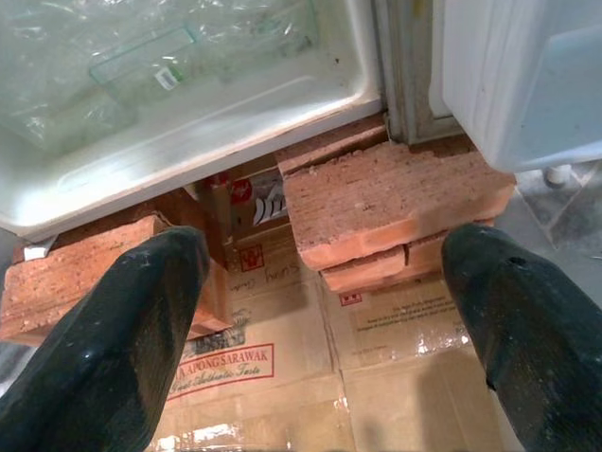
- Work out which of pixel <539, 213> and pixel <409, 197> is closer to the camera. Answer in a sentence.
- It looks like pixel <409, 197> is nearer.
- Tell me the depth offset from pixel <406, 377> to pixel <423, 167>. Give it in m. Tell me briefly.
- Around -0.112 metres, I think.
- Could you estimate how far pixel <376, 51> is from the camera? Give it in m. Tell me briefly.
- Approximately 0.302 metres.
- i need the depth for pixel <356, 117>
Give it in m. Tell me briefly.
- 0.374 metres or so.
